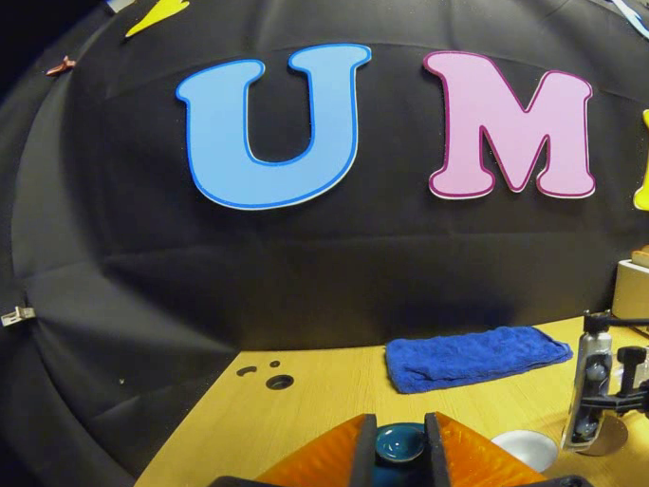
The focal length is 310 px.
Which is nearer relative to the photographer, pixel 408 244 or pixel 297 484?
pixel 297 484

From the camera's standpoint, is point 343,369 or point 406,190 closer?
point 406,190

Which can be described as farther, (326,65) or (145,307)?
(145,307)

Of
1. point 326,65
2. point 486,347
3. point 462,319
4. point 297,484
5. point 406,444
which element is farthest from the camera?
point 462,319

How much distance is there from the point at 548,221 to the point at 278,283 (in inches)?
20.98

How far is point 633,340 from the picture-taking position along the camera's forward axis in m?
0.37

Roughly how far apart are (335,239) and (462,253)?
230 millimetres

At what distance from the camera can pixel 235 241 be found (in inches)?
21.08

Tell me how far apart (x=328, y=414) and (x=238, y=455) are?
6.43 inches

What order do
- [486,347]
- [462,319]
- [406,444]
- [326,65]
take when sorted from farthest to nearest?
[462,319] > [486,347] > [326,65] > [406,444]

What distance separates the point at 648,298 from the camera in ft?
1.18

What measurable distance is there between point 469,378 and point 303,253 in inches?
14.73

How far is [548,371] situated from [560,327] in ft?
0.67

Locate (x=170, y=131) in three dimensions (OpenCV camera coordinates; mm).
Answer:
(-299, -238, 483)

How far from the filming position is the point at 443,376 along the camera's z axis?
433 mm

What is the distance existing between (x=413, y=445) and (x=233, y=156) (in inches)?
19.35

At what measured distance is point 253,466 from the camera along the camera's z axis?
0.29 m

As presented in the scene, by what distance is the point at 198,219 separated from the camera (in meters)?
0.52

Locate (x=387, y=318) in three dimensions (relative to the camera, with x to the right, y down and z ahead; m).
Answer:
(0.121, 0.166, 0.577)

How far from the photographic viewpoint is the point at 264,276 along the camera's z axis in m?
0.56

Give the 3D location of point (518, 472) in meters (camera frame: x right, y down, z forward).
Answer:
(0.057, 0.084, 0.057)

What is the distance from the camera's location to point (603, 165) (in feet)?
1.37

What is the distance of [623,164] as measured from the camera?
0.41 metres
